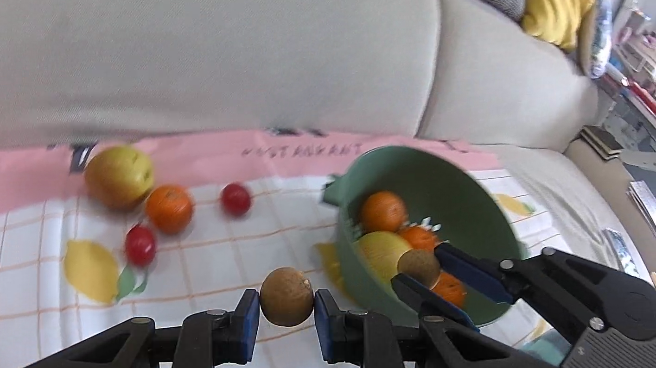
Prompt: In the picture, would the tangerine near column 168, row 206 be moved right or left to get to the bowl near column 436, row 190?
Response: right

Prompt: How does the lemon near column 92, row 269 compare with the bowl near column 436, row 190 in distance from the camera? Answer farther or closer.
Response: closer

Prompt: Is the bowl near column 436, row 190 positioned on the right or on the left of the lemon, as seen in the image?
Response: right

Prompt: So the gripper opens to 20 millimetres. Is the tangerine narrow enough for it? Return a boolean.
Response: False

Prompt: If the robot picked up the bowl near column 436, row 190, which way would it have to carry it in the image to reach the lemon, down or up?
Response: down

